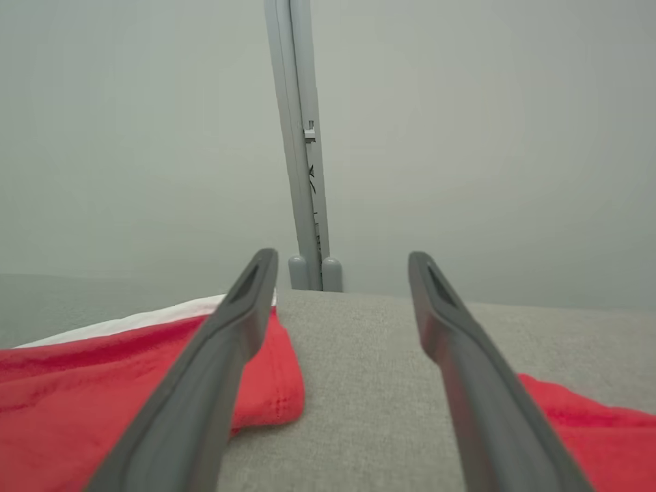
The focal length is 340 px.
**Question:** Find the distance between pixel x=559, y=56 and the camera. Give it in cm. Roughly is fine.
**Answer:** 42 cm

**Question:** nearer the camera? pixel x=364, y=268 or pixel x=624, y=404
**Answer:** pixel x=624, y=404

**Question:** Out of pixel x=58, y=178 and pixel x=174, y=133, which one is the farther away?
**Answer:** pixel x=58, y=178

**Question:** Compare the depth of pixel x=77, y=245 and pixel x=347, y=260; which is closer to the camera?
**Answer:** pixel x=347, y=260

